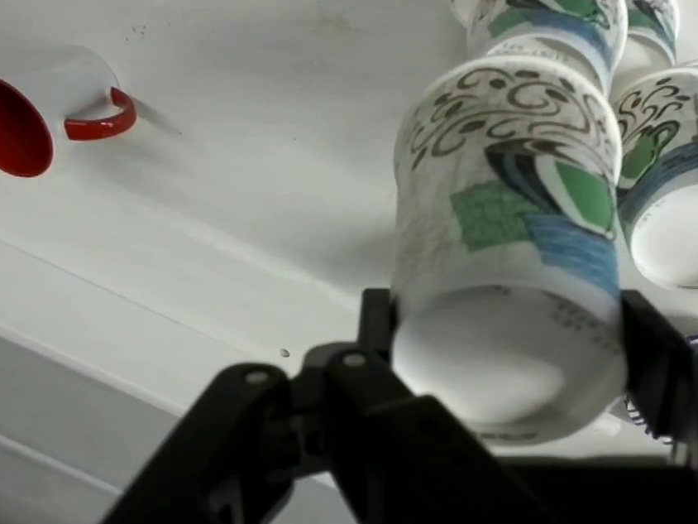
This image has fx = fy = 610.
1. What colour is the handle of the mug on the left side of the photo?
The mug's handle is red.
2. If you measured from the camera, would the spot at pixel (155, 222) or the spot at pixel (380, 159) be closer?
spot at pixel (380, 159)
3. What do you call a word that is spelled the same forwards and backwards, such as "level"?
A palindrome
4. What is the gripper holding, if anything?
The gripper is holding a patterned paper cup.
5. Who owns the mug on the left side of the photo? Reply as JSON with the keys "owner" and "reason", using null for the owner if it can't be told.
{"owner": null, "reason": "The photo does not show who owns the mug."}
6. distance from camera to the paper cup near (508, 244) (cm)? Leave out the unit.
14.5
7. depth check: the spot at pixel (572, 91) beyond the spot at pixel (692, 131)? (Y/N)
N
